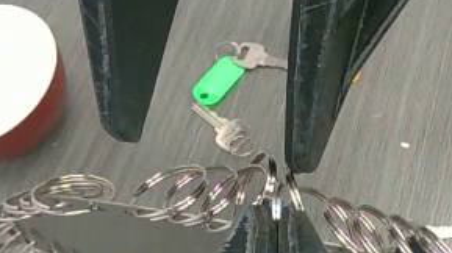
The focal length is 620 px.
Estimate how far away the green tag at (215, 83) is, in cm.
46.2
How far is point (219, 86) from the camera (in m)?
0.450
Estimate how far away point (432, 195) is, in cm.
39.7
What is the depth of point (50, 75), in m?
0.403
